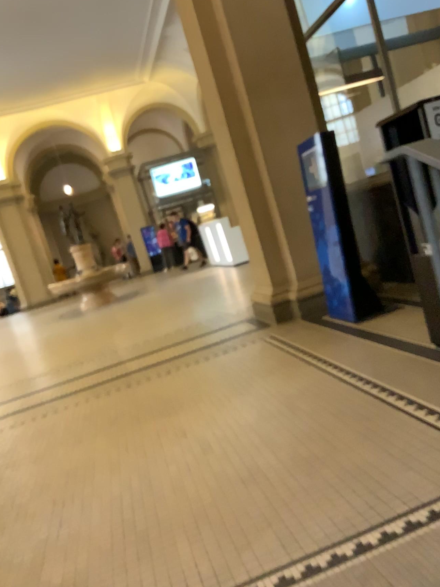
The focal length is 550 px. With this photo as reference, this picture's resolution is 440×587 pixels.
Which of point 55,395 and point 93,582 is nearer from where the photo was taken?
point 93,582

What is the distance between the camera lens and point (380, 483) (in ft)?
6.00

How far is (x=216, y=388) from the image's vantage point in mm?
3491

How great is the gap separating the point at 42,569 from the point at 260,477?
0.85 m

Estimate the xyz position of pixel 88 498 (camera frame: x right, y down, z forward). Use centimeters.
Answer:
(-57, 90, 240)

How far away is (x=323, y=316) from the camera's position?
178 inches

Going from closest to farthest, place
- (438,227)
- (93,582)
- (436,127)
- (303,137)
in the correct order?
(438,227) → (93,582) → (436,127) → (303,137)

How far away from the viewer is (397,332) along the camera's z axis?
356 centimetres

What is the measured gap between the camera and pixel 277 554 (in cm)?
162

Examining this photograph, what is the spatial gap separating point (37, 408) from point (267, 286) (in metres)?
2.20

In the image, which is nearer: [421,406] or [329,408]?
[421,406]

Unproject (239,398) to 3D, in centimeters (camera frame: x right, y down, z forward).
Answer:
(11, 60, 315)

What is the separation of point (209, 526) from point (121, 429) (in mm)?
1465

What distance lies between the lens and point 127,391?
418 centimetres

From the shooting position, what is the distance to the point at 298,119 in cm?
448

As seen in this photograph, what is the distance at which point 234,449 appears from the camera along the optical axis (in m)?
2.46

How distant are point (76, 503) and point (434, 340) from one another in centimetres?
207

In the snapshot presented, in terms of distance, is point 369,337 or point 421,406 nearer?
point 421,406

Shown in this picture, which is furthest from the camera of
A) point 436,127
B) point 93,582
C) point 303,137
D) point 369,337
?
point 303,137

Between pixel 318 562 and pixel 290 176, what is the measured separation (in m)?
3.55

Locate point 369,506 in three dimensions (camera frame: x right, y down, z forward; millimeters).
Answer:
(473, 669, 1717)

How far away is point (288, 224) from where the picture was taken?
4700 millimetres

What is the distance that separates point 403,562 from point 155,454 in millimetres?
1495
